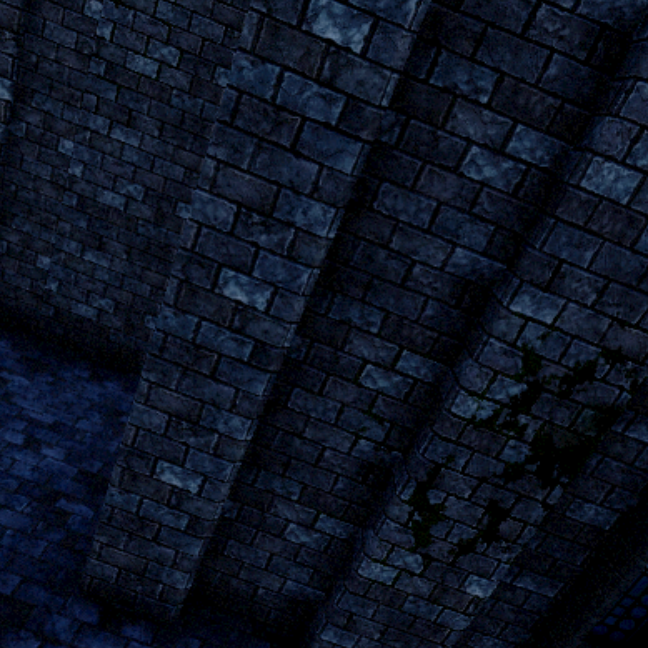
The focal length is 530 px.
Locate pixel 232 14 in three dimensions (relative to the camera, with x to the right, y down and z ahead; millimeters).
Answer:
(-975, -3240, 5558)

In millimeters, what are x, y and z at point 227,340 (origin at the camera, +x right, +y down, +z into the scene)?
(-613, 108, 3304)

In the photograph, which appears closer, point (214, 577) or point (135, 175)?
point (214, 577)

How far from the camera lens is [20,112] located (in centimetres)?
597

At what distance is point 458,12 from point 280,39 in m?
0.97

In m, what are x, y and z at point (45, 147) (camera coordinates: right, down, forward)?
(-3.29, -2.07, 6.11)

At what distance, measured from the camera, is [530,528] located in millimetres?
3715

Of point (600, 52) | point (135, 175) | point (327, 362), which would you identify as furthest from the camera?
point (135, 175)

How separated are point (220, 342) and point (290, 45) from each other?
5.61 feet

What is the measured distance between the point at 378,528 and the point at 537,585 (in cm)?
147

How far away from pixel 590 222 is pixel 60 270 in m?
6.06

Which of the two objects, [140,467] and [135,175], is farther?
[135,175]

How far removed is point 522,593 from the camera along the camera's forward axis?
14.1 feet

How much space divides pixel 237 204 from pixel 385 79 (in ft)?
3.34

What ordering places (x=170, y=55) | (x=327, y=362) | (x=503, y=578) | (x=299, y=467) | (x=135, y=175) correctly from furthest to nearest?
(x=135, y=175), (x=170, y=55), (x=503, y=578), (x=299, y=467), (x=327, y=362)

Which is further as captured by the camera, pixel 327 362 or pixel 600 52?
pixel 327 362

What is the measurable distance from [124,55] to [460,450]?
534cm

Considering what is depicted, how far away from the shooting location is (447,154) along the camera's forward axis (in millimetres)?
3139

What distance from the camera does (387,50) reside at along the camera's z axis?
2.70 meters

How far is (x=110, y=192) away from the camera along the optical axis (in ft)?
20.6

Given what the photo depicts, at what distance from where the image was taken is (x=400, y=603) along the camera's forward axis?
4.02 metres

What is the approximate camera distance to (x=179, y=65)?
5751 mm

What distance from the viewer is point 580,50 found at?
2.93 m
